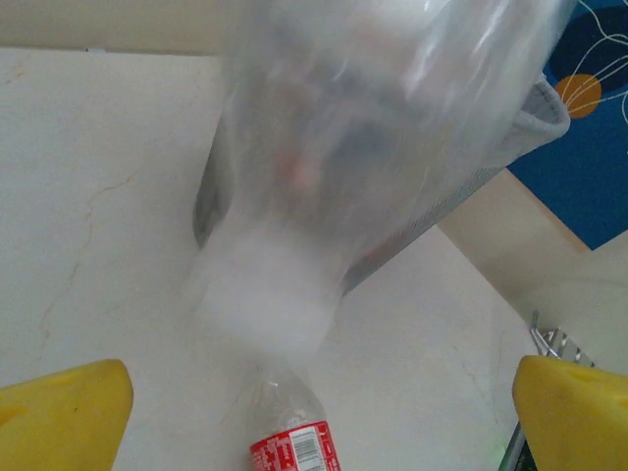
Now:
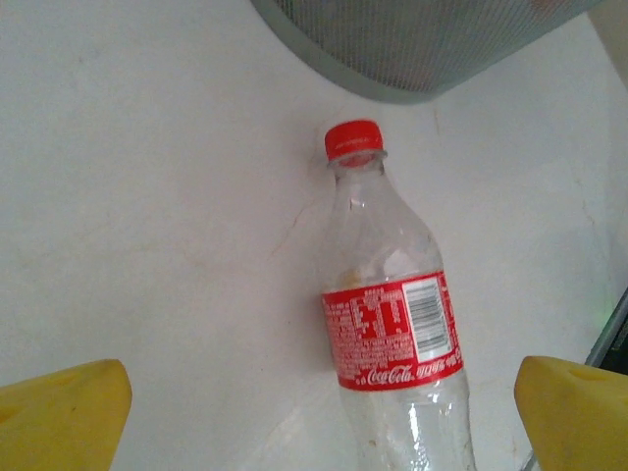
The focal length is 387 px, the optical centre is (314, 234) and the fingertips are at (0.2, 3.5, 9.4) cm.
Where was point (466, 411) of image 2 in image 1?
out of view
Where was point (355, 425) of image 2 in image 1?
out of view
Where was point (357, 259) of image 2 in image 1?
[271, 420]
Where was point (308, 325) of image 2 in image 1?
out of view
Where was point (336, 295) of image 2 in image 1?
[254, 446]
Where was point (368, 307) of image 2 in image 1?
[270, 451]
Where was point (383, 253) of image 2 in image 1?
[285, 414]
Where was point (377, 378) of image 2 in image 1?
out of view
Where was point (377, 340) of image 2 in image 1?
out of view
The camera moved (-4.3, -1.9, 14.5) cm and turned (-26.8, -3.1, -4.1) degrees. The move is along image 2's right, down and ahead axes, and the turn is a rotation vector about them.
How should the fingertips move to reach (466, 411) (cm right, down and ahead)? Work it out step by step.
In image 1: out of view, so can't triangulate
Depth by eye ≈ 17.9 cm
Right of the camera = (x − centre x) × depth ÷ focal length = (466 − 314) × 17.9 ÷ 387 = 7.0 cm
Down from the camera = (y − centre y) × depth ÷ focal length = (411 − 234) × 17.9 ÷ 387 = 8.2 cm
From the fingertips = (right, down, depth) − fingertips = (7.0, 8.2, 17.9) − (0.2, 3.5, 9.4) = (6.8, 4.7, 8.5) cm
Between the fingers? no
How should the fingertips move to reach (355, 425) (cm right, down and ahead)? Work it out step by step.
In image 1: out of view, so can't triangulate
Depth by eye ≈ 18.1 cm
Right of the camera = (x − centre x) × depth ÷ focal length = (355 − 314) × 18.1 ÷ 387 = 1.9 cm
Down from the camera = (y − centre y) × depth ÷ focal length = (425 − 234) × 18.1 ÷ 387 = 8.9 cm
From the fingertips = (right, down, depth) − fingertips = (1.9, 8.9, 18.1) − (0.2, 3.5, 9.4) = (1.7, 5.4, 8.7) cm
Between the fingers? no
